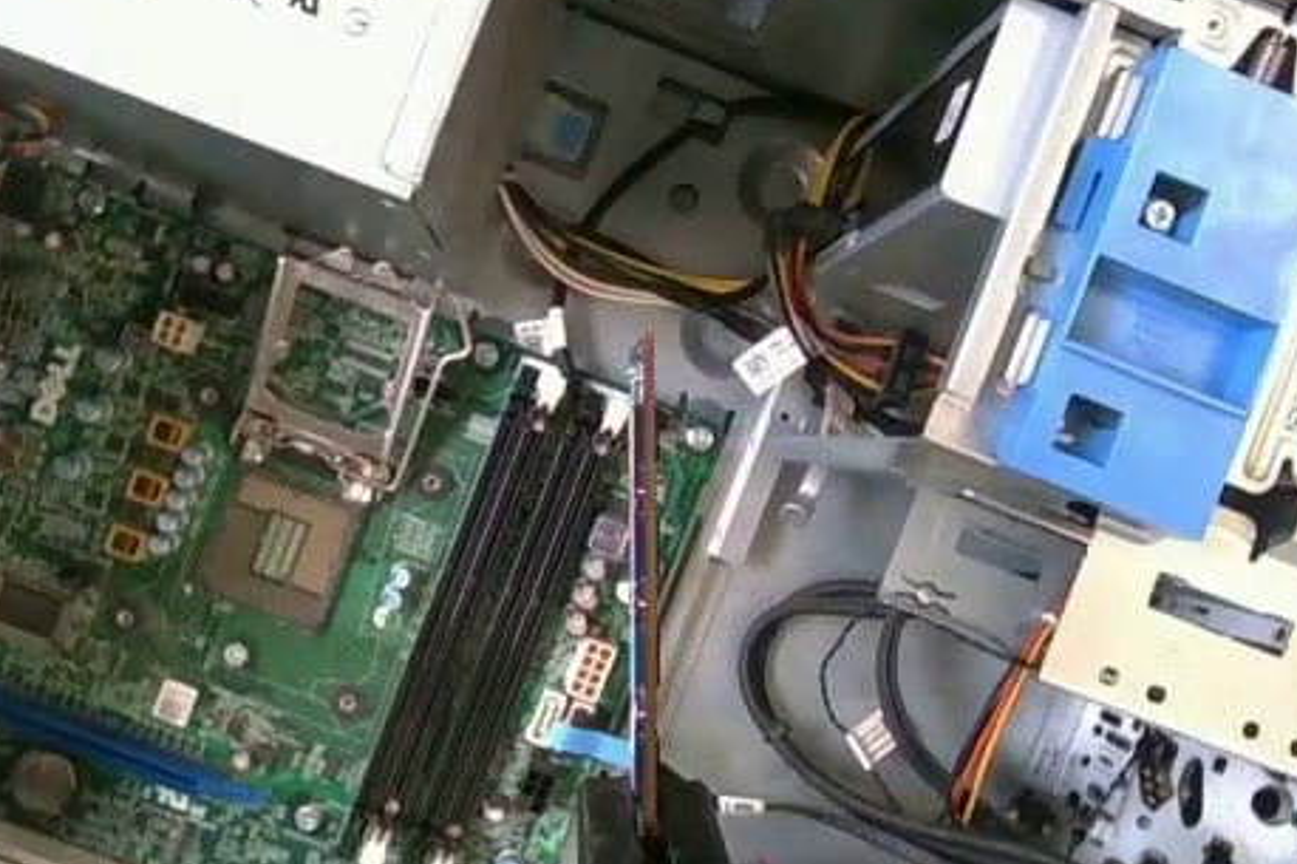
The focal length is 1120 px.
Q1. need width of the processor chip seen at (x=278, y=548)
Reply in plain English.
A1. The real-world width of the processor chip seen at (x=278, y=548) is close to 4.0 centimetres.

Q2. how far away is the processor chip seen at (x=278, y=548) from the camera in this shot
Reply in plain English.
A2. Relative to the camera, the processor chip seen at (x=278, y=548) sits at a depth of 35.2 centimetres.

